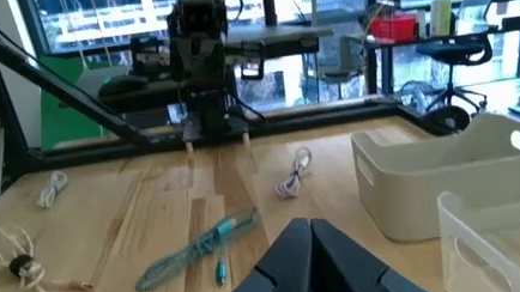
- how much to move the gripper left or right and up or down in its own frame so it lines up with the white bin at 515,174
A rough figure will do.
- 21 centimetres right and 8 centimetres down
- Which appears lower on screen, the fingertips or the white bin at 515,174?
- the fingertips
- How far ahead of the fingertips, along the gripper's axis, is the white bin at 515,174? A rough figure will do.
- 24 centimetres
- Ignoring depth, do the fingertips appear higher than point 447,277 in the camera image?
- yes
